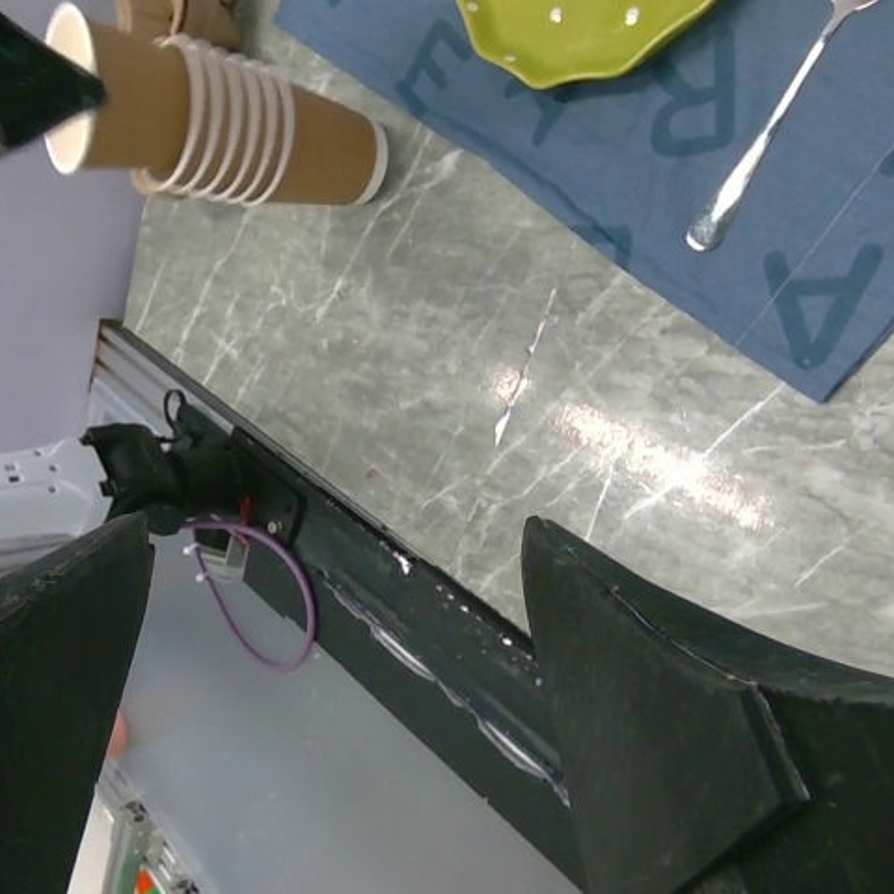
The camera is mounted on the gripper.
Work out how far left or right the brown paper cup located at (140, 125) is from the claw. 119 millimetres left
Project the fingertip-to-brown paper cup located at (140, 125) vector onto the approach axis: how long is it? 314 millimetres
